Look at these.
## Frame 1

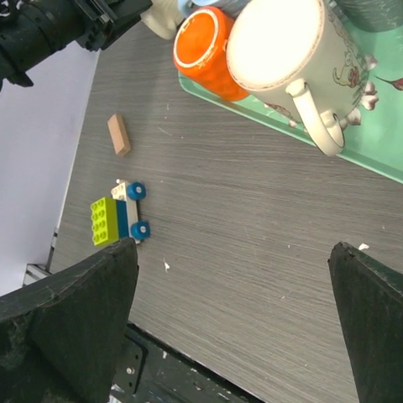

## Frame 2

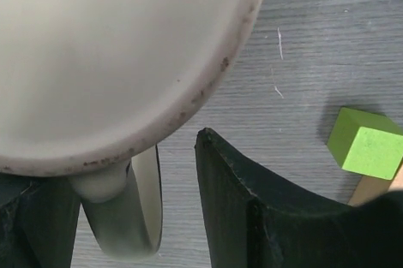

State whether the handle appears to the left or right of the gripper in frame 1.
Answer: Right.
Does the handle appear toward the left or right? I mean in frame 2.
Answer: Left.
